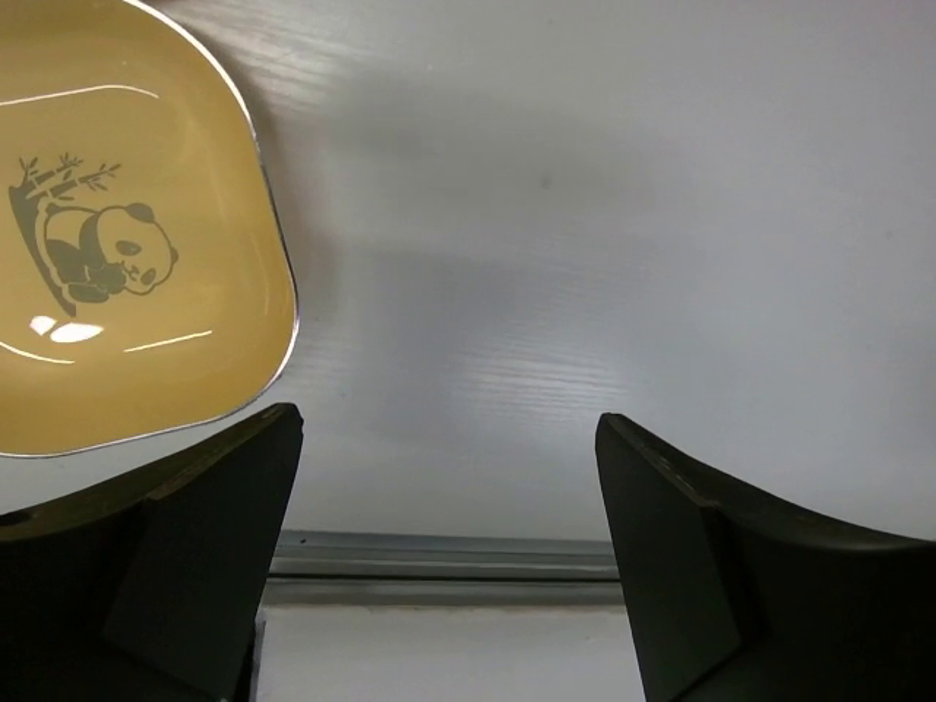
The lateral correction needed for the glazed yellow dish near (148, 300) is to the left.
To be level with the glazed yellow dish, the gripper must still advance 77 mm.
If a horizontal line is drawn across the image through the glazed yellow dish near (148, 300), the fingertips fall below it.
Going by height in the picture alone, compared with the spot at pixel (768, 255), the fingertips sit lower.
